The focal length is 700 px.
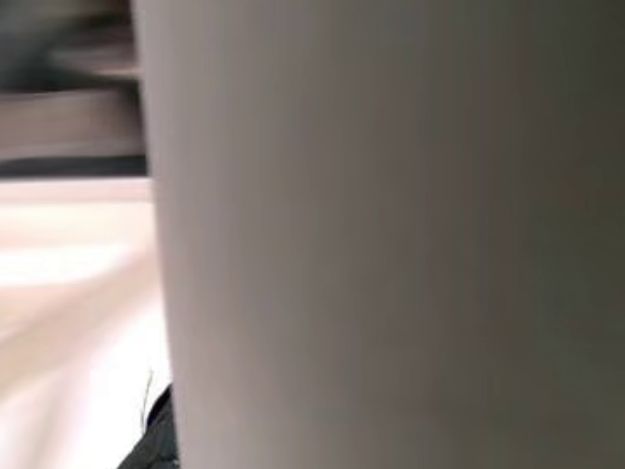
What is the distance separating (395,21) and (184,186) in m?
0.020

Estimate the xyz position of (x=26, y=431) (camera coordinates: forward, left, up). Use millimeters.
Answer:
(271, 113, -78)

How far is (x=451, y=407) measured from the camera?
0.155ft

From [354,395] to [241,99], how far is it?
2.2 cm

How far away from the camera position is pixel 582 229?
1.64 inches

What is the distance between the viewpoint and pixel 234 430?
56 mm

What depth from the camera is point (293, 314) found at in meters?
0.049

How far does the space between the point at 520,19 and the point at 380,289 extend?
1.8 cm

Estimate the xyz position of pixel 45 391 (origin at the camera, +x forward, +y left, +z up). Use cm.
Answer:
(29.0, 11.2, -6.7)

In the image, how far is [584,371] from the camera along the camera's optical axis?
0.045 metres

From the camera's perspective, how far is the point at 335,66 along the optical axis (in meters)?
0.043

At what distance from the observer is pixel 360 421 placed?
50mm

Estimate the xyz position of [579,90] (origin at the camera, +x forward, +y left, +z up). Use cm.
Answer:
(4.0, -1.5, 0.8)

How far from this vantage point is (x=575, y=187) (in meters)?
0.041

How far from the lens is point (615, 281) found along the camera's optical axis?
42 millimetres
